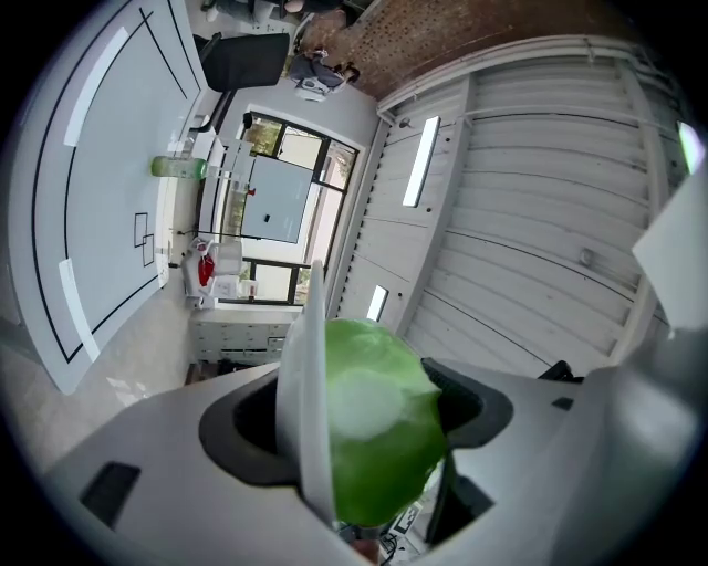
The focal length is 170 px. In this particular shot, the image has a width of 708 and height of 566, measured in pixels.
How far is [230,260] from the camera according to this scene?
1664 millimetres

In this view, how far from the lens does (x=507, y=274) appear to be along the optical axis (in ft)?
3.69

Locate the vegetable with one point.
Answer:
(382, 435)

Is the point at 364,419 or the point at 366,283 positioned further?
the point at 366,283

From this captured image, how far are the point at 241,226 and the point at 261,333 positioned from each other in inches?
72.37

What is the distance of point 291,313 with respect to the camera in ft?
10.64

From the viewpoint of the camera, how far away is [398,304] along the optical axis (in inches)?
85.66

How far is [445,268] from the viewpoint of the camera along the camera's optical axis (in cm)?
164.8

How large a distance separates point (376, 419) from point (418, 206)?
2.34m

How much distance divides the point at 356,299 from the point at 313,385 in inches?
119.01

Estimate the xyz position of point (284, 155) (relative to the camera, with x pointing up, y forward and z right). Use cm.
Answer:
(227.0, 240.8, -125.9)

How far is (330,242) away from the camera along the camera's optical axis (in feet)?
11.36

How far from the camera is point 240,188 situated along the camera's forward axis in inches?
89.25

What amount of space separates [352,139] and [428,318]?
10.800 ft

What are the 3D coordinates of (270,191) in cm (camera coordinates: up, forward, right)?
(130.2, 205.6, -121.4)

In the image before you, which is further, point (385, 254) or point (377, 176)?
point (377, 176)

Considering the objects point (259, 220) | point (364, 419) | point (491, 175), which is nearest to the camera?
point (364, 419)

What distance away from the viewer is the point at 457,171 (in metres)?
1.41
